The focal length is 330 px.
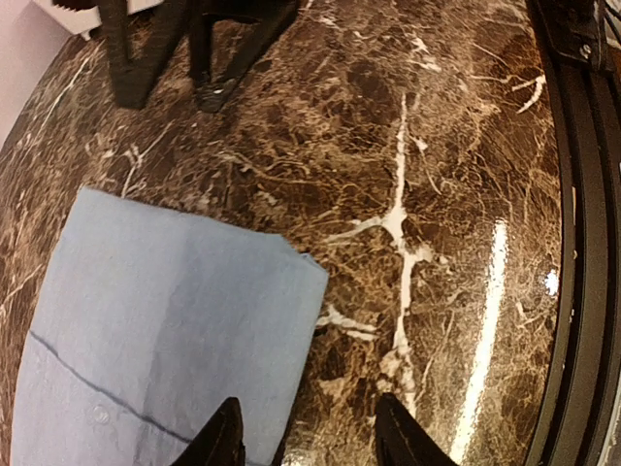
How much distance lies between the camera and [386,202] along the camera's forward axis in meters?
0.20

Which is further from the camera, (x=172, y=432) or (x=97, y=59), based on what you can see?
(x=97, y=59)

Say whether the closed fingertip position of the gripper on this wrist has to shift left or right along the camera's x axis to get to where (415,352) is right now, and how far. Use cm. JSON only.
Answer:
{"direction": "right", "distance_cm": 6.1}

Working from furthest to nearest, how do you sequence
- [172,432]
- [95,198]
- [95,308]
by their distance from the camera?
[95,198] > [95,308] > [172,432]

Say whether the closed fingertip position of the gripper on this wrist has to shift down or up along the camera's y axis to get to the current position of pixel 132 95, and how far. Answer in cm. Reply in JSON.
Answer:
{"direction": "up", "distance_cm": 10.6}

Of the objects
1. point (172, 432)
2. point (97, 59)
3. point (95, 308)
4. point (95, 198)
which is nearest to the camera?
point (172, 432)

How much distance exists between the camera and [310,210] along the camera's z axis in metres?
0.21

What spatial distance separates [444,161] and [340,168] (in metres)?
0.07

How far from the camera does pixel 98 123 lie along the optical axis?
0.30 meters

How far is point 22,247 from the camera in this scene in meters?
0.28

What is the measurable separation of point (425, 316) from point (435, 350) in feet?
0.07

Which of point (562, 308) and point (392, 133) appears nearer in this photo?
point (562, 308)

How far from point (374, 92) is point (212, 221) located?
150mm

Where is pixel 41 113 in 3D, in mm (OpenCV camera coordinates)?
(-382, -177, 361)

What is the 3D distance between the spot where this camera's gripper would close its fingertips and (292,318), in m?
0.08

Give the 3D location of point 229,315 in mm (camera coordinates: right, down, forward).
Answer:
(-39, 43, 172)

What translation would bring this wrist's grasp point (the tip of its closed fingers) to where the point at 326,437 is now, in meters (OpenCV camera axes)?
(0.011, 0.062, 0.073)

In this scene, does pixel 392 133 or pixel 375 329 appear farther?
pixel 392 133

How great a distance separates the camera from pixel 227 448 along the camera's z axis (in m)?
0.07

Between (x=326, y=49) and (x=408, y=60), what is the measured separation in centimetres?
7.0

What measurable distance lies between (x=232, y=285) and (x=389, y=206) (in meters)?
0.10

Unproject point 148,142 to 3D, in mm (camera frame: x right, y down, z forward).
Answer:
(-137, -82, 268)

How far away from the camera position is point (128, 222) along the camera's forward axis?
0.20m

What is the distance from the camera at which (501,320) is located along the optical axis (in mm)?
162

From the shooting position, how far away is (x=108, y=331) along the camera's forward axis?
0.18m

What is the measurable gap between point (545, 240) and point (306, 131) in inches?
7.02

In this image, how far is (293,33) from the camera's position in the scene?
0.27 metres
